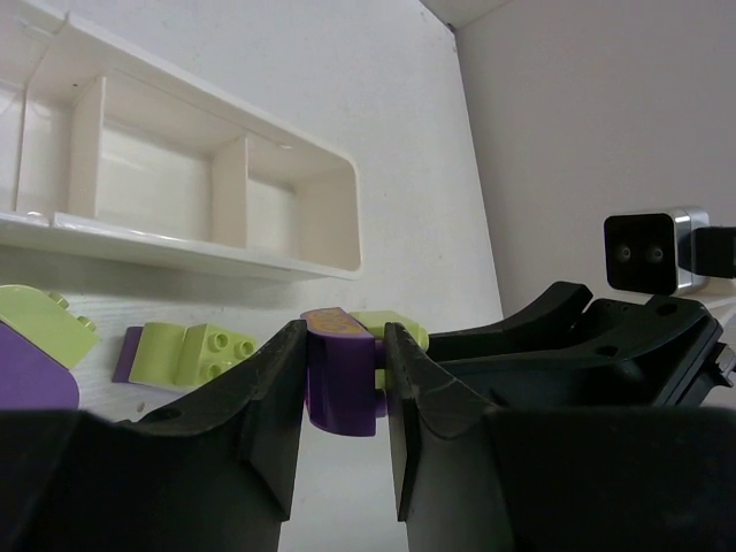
Question: the purple brick @ [340, 398] further than 10 inches from cam
Reply YES or NO.
Answer: NO.

Question: Between the spot at pixel [587, 91] and the purple brick @ [340, 398], how far is it? Reply in plain English.
Answer: Roughly 27.4 inches in a straight line.

Question: Which one's nearer, the spot at pixel [592, 434] or the spot at pixel [61, 273]? Reply in plain English.
Answer: The spot at pixel [592, 434] is the nearer one.

Question: how far away is the spot at pixel [336, 121] from the camera in this shot
Reply in plain English.
Answer: I'd estimate 17.3 inches.

Question: I'd like the distance from the camera to the spot at pixel [587, 91]. Reply in plain English.
Answer: The depth is 26.1 inches.

Question: What's the straight distance from the spot at pixel [336, 121] over to the spot at pixel [545, 61]? Reply in plain English.
Answer: I'd say 17.6 inches.

Question: Compute the depth of the spot at pixel [513, 62] in camera coordinates. Reply in plain English.
Answer: 28.8 inches.

Question: From where this photo was taken, how far away is the spot at pixel [153, 223]? Reply in plain English.
Answer: About 10.5 inches.

